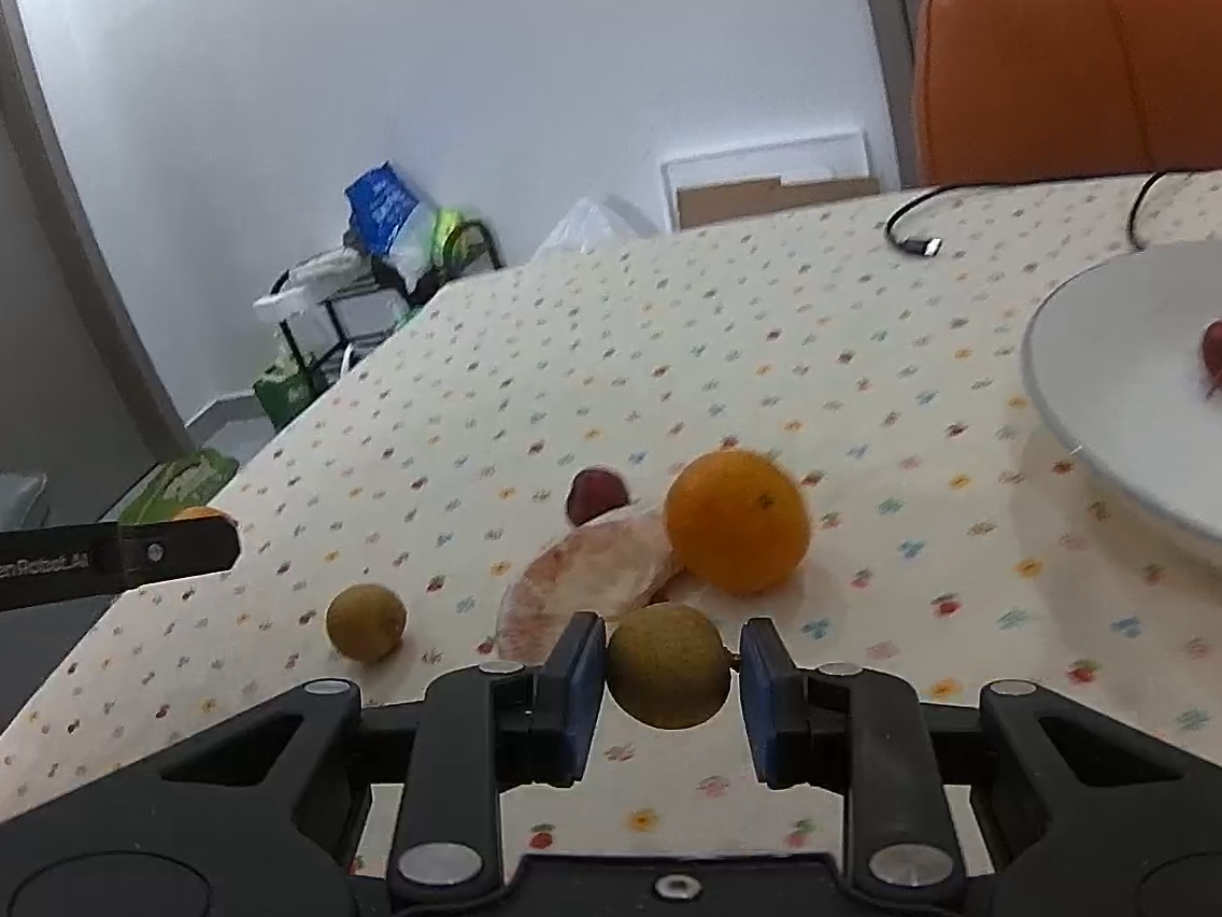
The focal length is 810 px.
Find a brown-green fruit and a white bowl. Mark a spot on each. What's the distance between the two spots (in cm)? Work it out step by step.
Brown-green fruit: at (669, 669), depth ≈ 12.1 cm
White bowl: at (1112, 344), depth ≈ 26.7 cm
Difference in the image plane ≈ 17.8 cm
Depth difference = 26.7 - 12.1 = 14.6 cm
Total distance = √(difference in the image plane² + depth difference²) = √(17.8² + 14.6²) = 23.0 cm
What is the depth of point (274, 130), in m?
1.935
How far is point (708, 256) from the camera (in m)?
0.515
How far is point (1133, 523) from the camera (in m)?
0.220
